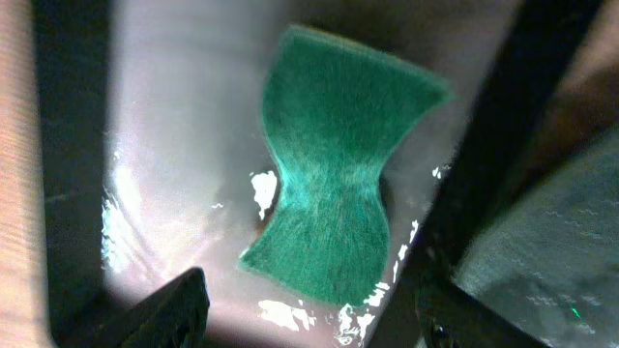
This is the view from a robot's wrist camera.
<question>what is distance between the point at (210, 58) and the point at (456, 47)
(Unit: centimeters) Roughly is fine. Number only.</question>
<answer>11</answer>
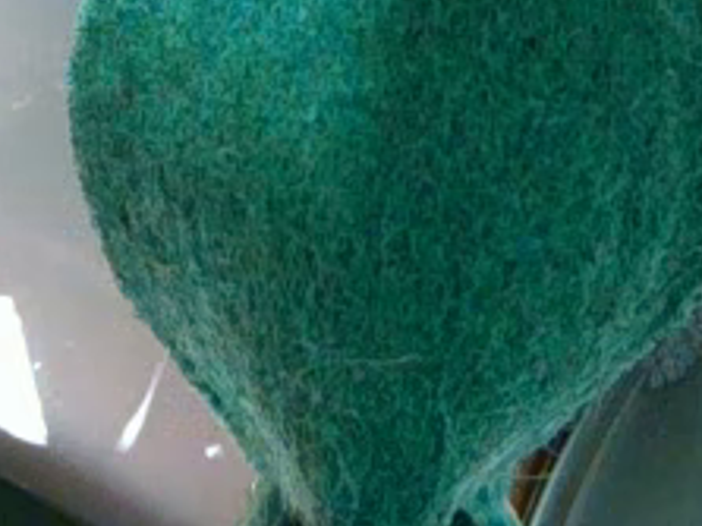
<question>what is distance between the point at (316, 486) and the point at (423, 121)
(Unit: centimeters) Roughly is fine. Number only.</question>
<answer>3</answer>
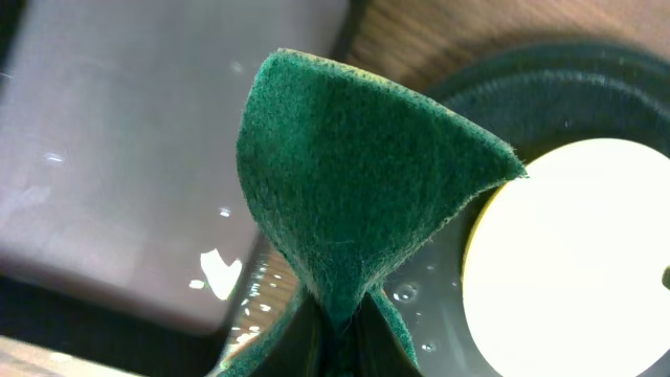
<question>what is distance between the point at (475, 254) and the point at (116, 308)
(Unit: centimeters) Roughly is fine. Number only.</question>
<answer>25</answer>
